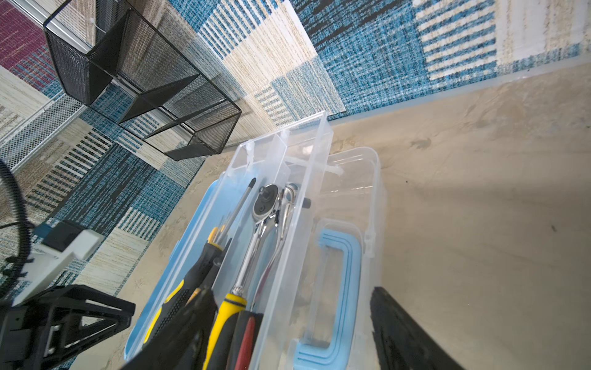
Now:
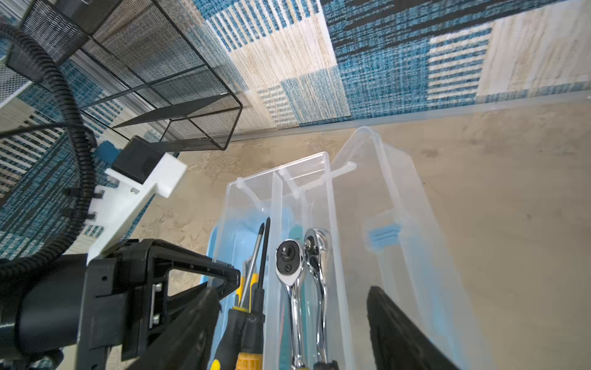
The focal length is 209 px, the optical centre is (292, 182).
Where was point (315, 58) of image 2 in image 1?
[294, 51]
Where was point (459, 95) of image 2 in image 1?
[472, 68]
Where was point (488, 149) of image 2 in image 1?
[501, 132]
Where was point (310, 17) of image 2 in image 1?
[279, 8]
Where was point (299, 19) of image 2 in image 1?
[269, 13]
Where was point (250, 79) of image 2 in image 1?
[245, 84]
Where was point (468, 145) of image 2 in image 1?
[473, 129]
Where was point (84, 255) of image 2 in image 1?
moved
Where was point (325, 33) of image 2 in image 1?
[297, 21]
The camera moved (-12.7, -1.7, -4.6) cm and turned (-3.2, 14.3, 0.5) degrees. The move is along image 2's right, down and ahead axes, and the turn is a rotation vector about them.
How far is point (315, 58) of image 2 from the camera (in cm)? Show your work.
Same point in image 1: (294, 51)
Lens distortion: small, but non-square pixels can throw off triangulation
Depth: about 38.5 cm
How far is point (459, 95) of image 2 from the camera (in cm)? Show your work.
Same point in image 1: (472, 68)
Lens distortion: small, but non-square pixels can throw off triangulation
Depth: about 35.7 cm
